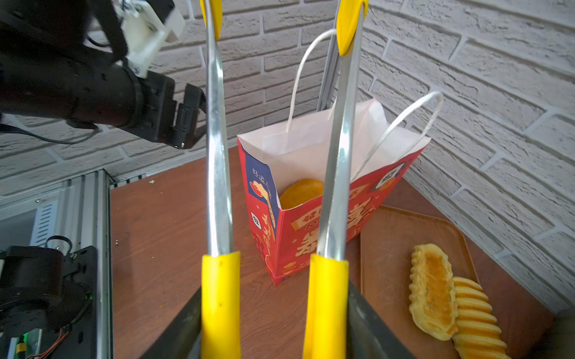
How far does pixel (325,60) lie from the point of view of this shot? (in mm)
about 685 mm
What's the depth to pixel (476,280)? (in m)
about 0.402 m
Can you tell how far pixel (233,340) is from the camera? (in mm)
about 67 mm
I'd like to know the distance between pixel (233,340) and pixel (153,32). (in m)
about 0.270 m
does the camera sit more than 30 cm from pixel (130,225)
yes
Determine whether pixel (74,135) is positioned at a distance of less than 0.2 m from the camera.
no
